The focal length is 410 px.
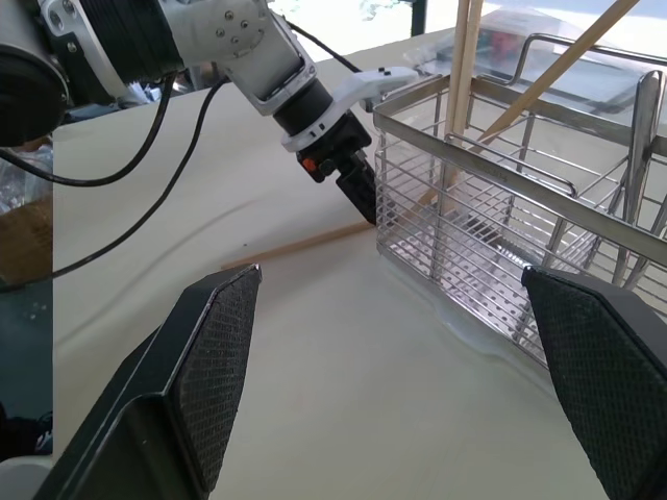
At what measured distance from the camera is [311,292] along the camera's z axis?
34.3cm

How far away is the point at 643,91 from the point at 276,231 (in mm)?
294

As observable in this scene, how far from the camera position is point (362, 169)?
0.356 metres

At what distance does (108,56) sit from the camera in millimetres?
245

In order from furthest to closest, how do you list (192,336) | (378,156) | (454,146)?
1. (378,156)
2. (454,146)
3. (192,336)

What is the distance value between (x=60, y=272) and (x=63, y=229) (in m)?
0.074

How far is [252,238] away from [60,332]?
0.586ft

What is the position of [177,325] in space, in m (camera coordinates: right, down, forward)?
(-0.025, 0.013, 0.069)

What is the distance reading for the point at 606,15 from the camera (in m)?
0.226

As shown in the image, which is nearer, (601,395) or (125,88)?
(601,395)

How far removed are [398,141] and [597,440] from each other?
0.818 ft

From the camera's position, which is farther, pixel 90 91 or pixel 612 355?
pixel 90 91

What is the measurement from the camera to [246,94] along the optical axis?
0.311m

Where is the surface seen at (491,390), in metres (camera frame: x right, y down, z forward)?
(0.107, 0.092, 0.268)

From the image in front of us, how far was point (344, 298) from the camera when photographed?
33.6 cm

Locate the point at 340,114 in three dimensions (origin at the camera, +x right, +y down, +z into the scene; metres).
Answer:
(0.009, -0.110, 0.331)

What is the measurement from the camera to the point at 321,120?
327 millimetres

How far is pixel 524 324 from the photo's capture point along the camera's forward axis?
26.9 cm

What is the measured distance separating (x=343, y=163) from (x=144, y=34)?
6.76 inches

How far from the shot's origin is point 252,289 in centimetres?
9.6

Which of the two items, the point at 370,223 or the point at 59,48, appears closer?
the point at 59,48

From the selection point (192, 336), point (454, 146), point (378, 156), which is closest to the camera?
point (192, 336)

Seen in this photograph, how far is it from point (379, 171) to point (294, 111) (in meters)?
0.082
